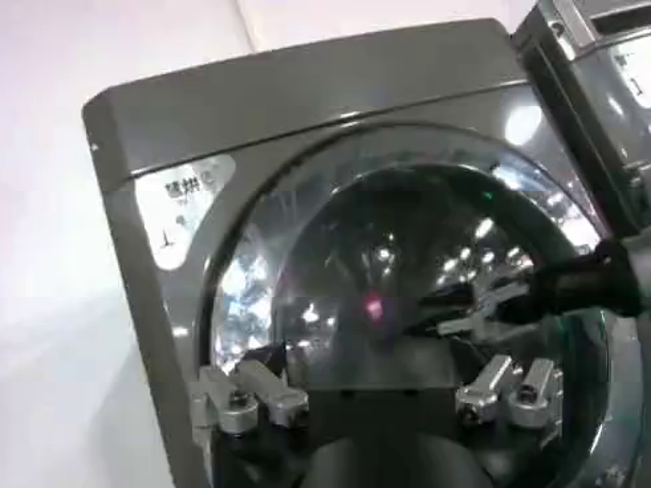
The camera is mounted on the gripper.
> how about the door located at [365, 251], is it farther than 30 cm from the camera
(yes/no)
Yes
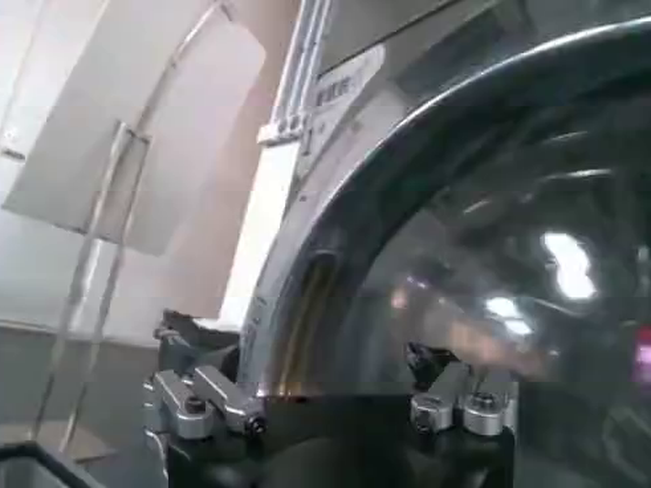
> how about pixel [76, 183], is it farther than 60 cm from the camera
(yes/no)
Yes
